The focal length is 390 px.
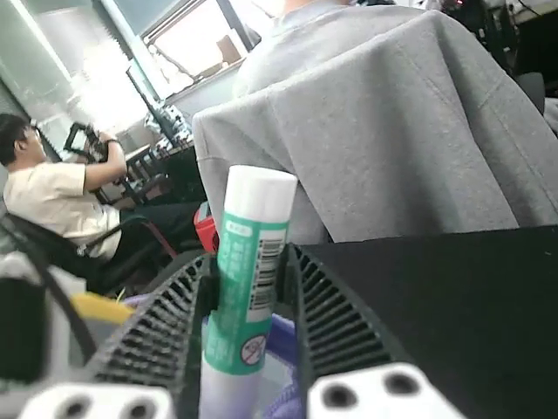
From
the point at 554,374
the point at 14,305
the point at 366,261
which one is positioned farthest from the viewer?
the point at 366,261

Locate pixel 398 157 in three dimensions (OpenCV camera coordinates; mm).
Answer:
(154, -60, 493)

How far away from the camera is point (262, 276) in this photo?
122 mm

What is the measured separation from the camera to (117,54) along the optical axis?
2.569 m

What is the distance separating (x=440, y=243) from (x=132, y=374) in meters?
0.377

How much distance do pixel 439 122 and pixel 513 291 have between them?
215 mm

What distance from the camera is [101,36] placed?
8.263 ft

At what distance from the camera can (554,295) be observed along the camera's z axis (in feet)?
0.978

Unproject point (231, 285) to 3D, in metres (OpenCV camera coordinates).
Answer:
(-0.013, 0.025, 0.122)

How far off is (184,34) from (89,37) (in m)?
0.613

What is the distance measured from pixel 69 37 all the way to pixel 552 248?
2780mm

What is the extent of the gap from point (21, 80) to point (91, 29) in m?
0.529

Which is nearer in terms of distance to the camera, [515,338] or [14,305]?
[14,305]

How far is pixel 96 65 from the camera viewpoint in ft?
8.253

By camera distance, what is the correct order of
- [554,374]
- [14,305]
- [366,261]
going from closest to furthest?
[14,305]
[554,374]
[366,261]

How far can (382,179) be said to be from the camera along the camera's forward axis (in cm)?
50.2

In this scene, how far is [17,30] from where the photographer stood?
2.294m

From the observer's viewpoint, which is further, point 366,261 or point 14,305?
point 366,261

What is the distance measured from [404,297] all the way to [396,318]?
25mm

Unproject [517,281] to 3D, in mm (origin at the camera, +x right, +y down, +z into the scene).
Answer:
(198, 61, 324)

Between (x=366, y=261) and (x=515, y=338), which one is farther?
(x=366, y=261)

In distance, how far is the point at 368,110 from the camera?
0.478 metres

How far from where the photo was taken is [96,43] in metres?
2.504
